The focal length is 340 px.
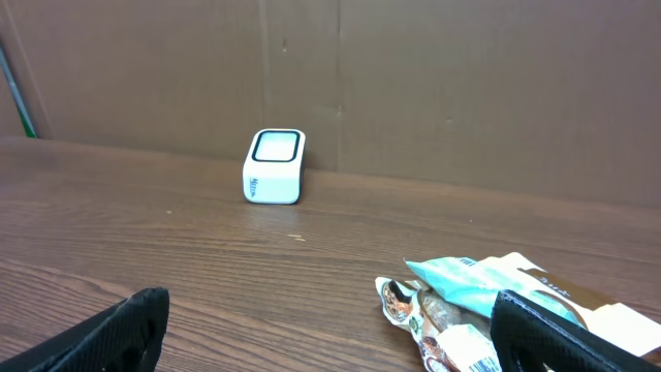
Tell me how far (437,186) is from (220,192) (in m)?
0.376

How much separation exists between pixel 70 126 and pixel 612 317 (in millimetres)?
1096

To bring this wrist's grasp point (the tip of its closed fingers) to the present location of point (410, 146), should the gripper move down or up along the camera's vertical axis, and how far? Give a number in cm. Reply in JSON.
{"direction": "up", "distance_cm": 10.3}

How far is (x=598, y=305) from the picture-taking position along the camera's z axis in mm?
327

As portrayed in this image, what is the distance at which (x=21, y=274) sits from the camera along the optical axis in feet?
1.248

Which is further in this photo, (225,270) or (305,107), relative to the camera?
(305,107)

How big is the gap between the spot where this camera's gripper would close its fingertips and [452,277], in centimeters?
24.3

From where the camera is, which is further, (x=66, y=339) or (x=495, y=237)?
(x=495, y=237)

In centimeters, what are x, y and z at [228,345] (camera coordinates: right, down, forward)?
(-8.8, 14.3, 29.6)

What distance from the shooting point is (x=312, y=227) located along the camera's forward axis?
0.472 meters

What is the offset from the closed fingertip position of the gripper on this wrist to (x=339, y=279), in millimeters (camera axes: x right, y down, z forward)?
(13, 71, 279)

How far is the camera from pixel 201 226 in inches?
18.58

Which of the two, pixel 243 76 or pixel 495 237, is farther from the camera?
pixel 243 76

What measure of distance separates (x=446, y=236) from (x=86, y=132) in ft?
2.885

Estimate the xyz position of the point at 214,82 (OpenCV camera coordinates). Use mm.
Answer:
(-225, -203, 663)

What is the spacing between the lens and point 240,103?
0.664m

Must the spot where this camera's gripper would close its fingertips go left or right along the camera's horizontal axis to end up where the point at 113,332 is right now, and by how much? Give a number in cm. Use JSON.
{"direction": "left", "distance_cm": 4.7}

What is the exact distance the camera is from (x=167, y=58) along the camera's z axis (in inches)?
26.57

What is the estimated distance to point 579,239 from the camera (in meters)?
0.441

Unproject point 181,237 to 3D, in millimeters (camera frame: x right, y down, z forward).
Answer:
(-197, 71, 450)

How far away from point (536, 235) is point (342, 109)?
0.363 metres

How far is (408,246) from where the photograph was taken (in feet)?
1.414

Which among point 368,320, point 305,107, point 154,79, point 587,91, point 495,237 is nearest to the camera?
point 368,320

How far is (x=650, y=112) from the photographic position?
472mm

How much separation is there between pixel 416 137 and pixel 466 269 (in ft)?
1.039

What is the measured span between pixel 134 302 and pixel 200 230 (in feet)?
1.328

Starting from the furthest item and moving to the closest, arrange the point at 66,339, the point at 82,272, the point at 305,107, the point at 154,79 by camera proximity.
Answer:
the point at 154,79, the point at 305,107, the point at 82,272, the point at 66,339
